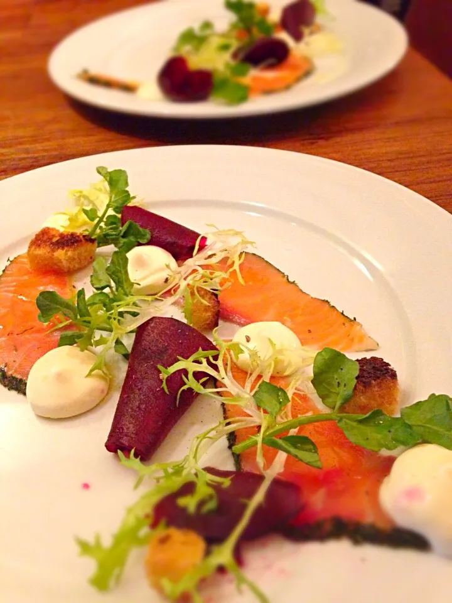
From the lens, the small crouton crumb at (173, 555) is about 249 mm away.
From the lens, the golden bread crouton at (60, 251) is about 376 mm away.
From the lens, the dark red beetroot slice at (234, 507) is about 262 mm away.
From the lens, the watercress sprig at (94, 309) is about 341 mm away.
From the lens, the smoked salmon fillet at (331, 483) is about 283 mm away.
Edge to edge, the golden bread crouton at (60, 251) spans 20 mm.
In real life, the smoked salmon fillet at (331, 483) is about 90 mm long.
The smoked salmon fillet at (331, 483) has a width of 55 mm.
